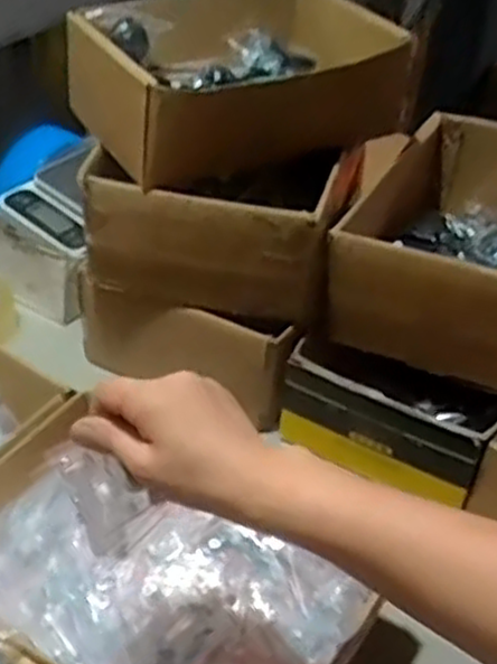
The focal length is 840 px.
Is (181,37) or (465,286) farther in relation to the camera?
(181,37)

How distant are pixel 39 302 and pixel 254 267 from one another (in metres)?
0.36

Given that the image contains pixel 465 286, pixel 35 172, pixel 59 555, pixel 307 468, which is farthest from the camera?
pixel 35 172

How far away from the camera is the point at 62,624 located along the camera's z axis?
2.042 feet

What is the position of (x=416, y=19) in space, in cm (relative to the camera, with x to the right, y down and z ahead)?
(46.6, -86.3, 255.8)

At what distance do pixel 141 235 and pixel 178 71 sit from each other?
0.21 meters

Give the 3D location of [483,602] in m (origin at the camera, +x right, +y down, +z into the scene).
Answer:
(0.120, 0.138, 0.426)

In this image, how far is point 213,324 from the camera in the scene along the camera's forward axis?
88.7 centimetres

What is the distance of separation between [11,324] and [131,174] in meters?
0.32

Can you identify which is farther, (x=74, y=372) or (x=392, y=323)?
(x=74, y=372)

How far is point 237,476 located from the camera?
1.545ft

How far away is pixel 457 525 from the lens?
433 millimetres

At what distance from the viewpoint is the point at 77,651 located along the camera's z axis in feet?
2.01

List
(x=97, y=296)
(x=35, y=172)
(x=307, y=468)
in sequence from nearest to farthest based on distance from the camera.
(x=307, y=468), (x=97, y=296), (x=35, y=172)

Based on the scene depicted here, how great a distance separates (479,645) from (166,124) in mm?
538

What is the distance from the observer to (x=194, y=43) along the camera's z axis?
3.722ft

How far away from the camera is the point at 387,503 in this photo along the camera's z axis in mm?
446

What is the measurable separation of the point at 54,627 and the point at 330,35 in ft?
2.42

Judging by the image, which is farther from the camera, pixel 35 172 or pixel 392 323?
pixel 35 172

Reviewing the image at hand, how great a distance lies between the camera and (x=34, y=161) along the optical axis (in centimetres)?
116.0

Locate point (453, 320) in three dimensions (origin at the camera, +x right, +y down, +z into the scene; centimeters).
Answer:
(19.2, -0.8, 81.9)

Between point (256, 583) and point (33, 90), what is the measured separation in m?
1.06

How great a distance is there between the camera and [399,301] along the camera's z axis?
837 millimetres
